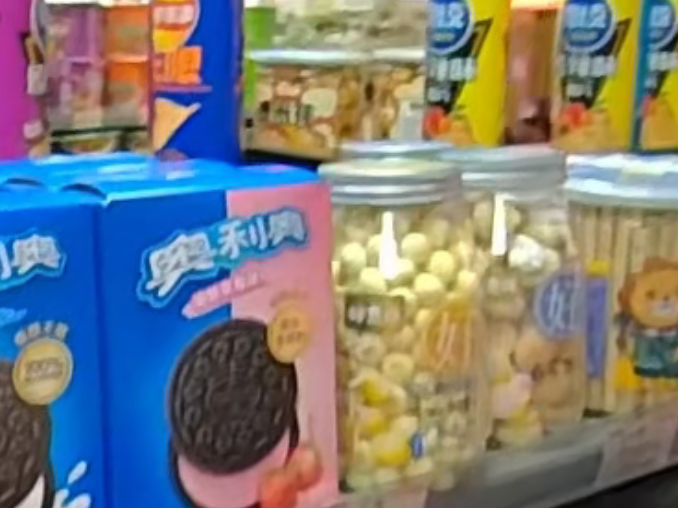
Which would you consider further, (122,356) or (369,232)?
(369,232)

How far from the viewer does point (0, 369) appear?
355 mm

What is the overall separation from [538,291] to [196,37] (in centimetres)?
34.7

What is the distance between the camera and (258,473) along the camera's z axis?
41.6 centimetres

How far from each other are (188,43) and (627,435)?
393 mm

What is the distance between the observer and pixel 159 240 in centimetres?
38.0

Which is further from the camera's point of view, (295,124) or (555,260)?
(295,124)

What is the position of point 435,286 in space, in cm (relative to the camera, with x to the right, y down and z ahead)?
(3.8, 1.3, 45.7)

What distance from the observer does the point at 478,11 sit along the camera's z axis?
2.899ft

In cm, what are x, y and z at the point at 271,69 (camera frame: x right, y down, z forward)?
(-5.9, -16.3, 96.8)

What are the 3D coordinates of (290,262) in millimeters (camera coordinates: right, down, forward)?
(-18, 3, 413)

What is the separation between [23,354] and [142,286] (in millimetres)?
47

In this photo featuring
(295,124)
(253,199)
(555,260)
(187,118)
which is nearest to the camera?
(253,199)

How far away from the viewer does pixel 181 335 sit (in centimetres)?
38.9

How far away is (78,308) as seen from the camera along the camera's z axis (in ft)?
1.214

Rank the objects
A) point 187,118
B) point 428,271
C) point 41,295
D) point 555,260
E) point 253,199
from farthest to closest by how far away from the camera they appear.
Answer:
point 187,118
point 555,260
point 428,271
point 253,199
point 41,295

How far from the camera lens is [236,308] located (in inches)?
15.83

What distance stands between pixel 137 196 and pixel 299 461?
0.410ft

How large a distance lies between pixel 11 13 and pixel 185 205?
31.9 cm

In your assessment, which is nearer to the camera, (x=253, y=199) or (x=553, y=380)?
(x=253, y=199)

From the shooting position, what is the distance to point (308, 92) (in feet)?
3.103

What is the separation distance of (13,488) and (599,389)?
0.314 meters

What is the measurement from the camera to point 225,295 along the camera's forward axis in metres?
0.398
